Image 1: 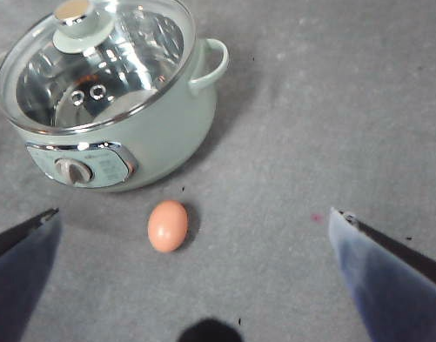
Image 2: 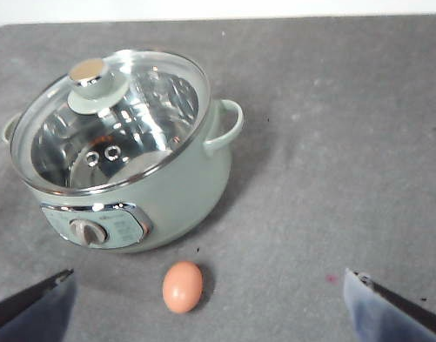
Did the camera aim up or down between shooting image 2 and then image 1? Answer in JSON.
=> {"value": "down"}
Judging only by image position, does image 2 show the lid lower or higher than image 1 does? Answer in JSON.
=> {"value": "lower"}
